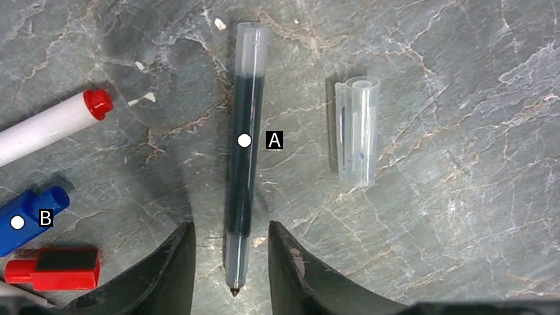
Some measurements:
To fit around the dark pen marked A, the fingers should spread 0.010 m.
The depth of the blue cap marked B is 0.124 m.
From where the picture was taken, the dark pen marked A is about 0.126 m away.
